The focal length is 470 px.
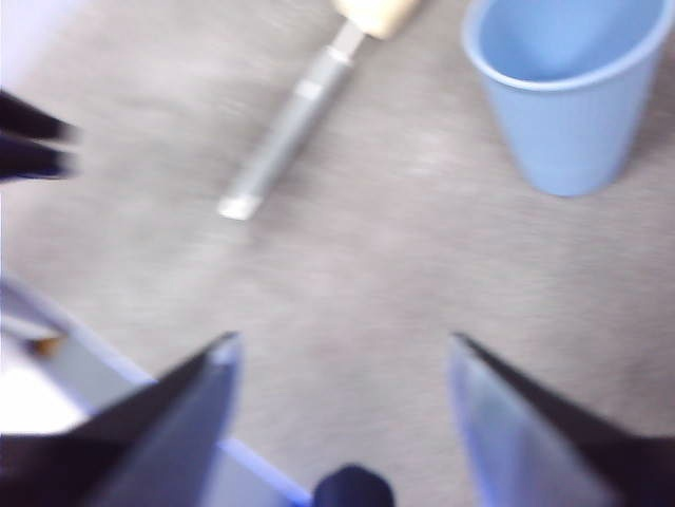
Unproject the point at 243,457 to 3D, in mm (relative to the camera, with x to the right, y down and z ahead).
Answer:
(-64, 128, 298)

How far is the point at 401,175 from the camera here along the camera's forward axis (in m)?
0.339

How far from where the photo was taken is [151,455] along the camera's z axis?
81 millimetres

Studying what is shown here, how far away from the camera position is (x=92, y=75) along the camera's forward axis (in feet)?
1.925

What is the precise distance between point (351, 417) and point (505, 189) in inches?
6.69

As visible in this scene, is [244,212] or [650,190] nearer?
[650,190]

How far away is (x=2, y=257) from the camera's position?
499mm

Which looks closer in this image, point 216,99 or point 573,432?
point 573,432

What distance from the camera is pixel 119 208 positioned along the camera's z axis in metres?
0.453

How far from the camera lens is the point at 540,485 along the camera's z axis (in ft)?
0.279

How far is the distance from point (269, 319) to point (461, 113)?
200mm

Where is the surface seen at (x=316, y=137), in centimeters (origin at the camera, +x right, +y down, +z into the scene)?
(-2.4, -9.3, 38.9)

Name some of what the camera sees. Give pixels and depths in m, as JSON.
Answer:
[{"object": "cup", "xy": [569, 86], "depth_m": 0.193}, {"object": "brush", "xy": [290, 126], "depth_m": 0.389}]

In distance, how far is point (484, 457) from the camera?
0.351ft

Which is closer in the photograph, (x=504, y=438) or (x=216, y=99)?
(x=504, y=438)

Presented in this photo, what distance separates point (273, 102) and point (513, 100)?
0.857ft

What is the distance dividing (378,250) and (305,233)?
6.2cm

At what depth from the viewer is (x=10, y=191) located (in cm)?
54.8
